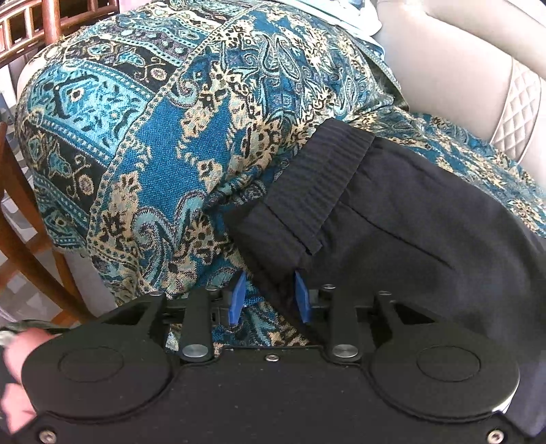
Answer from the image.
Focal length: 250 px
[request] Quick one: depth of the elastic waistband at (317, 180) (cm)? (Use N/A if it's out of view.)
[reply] 19
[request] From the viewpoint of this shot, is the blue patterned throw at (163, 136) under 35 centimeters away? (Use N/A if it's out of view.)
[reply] yep
